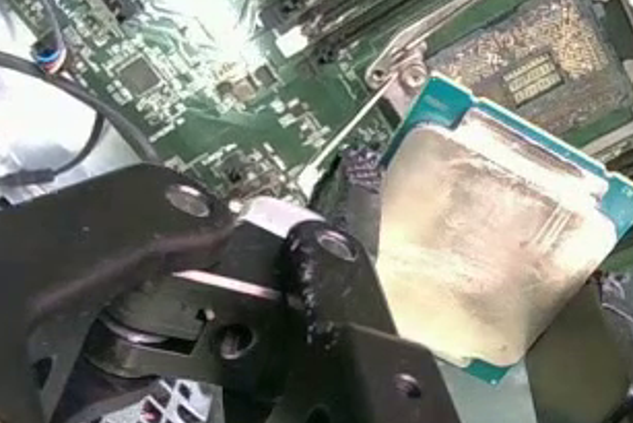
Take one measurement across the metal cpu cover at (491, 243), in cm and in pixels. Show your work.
Actual span ≈ 4.1 cm
Edges: (384, 182), (575, 292)
Apparent span = √((575 - 384)² + (292 - 182)²) = 220 px
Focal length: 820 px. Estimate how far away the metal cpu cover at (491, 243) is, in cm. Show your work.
Distance = focal length · actual span / apparent span = 820 · 4.1 / 220 = 15.3 cm
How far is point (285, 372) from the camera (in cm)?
11.2
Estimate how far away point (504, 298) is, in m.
0.152
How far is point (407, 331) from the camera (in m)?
0.157
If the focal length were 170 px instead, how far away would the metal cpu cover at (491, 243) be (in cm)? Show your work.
Distance = focal length · actual span / apparent span = 170 · 4.1 / 220 = 3.2 cm
